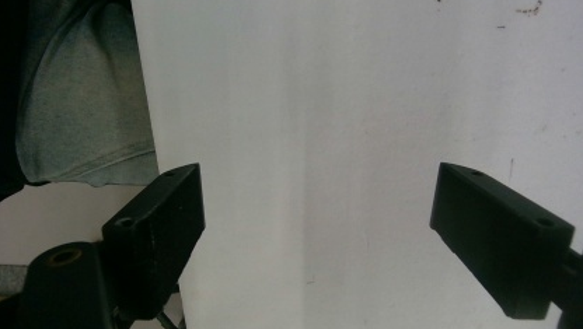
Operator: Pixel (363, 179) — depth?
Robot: 20.4 centimetres
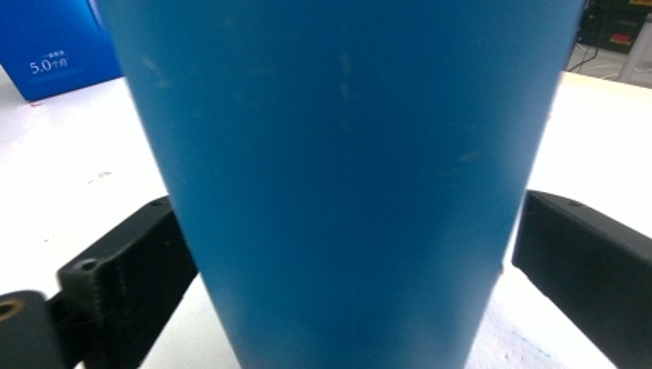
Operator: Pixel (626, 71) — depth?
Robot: 111.0 centimetres
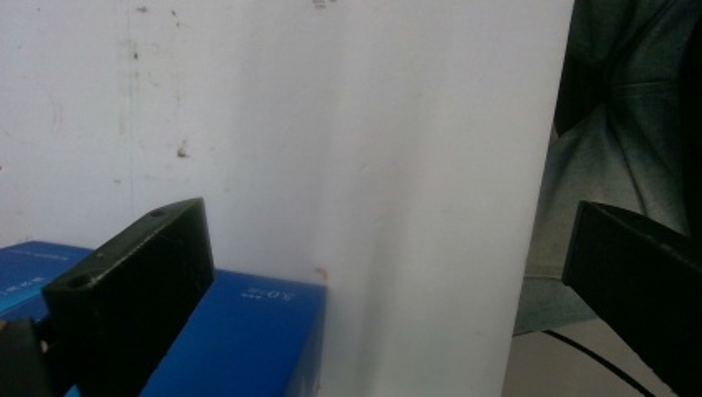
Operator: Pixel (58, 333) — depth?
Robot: 6.0 centimetres
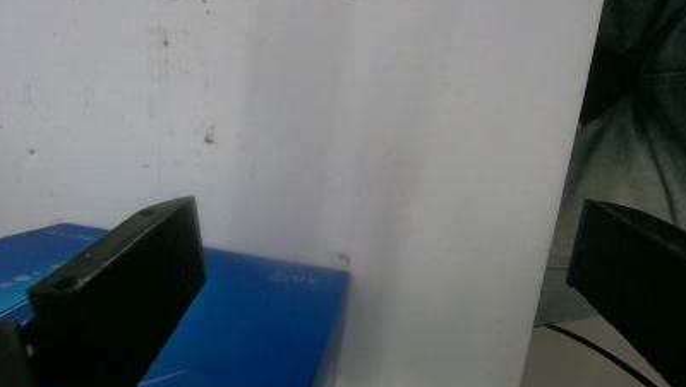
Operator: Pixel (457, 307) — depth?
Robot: 27.7 centimetres
